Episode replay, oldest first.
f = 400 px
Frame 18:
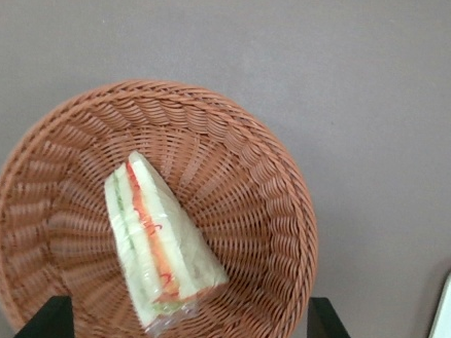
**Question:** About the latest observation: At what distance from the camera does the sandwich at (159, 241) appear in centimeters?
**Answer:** 30.1

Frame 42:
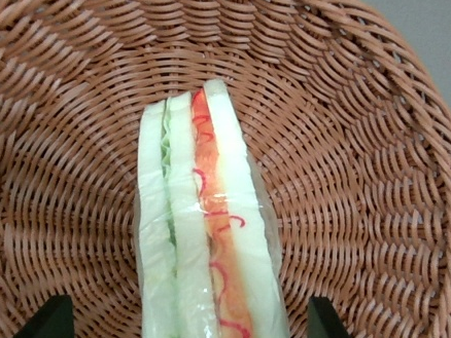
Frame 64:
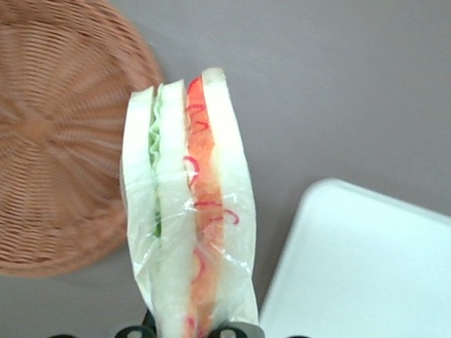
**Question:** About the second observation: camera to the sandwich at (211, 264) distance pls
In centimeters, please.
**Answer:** 14.3

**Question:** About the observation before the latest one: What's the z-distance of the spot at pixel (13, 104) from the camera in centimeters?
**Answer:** 21.7

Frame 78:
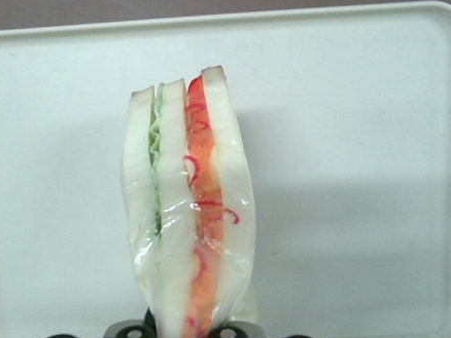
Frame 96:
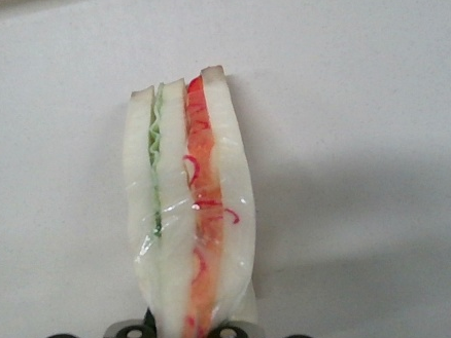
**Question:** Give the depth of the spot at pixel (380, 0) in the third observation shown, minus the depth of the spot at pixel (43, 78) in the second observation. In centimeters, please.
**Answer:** 19.9

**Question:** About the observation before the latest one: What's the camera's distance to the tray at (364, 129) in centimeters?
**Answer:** 29.2

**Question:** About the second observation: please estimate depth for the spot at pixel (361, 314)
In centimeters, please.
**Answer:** 23.3

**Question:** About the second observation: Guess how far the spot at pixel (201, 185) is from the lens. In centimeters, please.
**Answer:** 16.5

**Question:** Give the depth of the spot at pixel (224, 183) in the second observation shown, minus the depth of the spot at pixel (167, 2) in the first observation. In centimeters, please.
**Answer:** -21.9

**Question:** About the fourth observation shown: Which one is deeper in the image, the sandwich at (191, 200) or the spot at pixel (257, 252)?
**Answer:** spot at pixel (257, 252)

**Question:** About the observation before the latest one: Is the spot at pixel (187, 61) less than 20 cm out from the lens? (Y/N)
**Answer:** N

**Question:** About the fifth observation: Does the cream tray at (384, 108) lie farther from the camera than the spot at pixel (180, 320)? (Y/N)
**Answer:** Y

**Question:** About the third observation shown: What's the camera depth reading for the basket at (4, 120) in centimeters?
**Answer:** 41.8

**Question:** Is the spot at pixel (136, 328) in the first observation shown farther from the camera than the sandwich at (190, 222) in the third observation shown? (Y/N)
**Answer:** Y

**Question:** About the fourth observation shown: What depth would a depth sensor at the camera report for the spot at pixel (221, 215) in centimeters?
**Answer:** 14.2

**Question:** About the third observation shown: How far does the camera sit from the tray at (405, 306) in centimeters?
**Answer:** 45.1

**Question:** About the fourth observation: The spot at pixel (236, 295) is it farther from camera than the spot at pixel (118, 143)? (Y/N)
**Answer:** N

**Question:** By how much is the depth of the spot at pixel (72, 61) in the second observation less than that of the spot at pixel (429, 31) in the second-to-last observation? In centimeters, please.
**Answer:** 6.4

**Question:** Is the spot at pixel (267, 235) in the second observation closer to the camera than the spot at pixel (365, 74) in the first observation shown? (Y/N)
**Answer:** Y

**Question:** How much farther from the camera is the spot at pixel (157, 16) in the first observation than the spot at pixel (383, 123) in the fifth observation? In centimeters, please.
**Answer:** 17.0

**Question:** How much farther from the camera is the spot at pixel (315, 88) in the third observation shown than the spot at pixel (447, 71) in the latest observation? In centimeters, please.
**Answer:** 21.7

